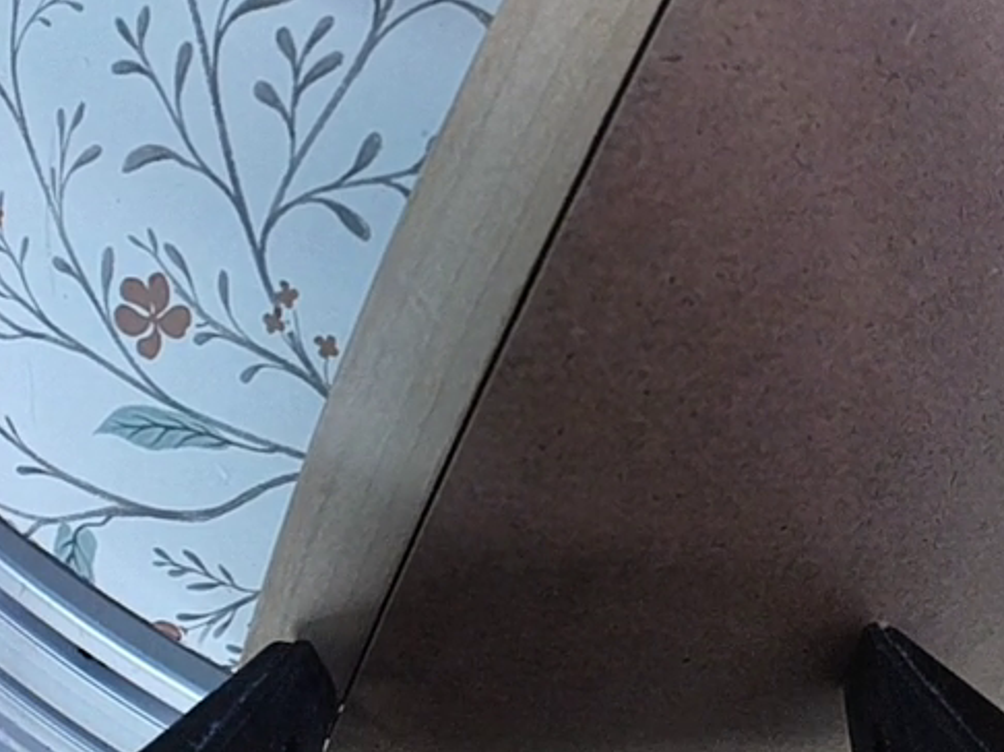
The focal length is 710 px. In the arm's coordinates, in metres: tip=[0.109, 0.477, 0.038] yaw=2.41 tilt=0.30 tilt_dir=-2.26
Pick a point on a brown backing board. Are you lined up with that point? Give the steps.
Brown backing board: at (870, 346)
Going straight down, the gripper lands at: (584, 684)
Offset right in the picture ≈ 0.038 m
Offset up in the picture ≈ 0.049 m
Picture right, in the arm's axes = (cos(yaw), sin(yaw)) = (cos(2.41), sin(2.41)) = (-0.744, 0.668)
Picture up, in the arm's axes = (-sin(yaw), cos(yaw)) = (-0.668, -0.744)
Move = offset right × picture right + offset up × picture up = 0.038 × (-0.744, 0.668) + 0.049 × (-0.668, -0.744) = (-0.061, -0.011) m
Goal = tip + move = (0.109, 0.477) + (-0.061, -0.011) = (0.048, 0.466) m
Distance to move = √((-0.061)² + (-0.011)²) = 0.062 m
Lined up (within 0.02 m)? 0.062 ≥ 0.02, so no
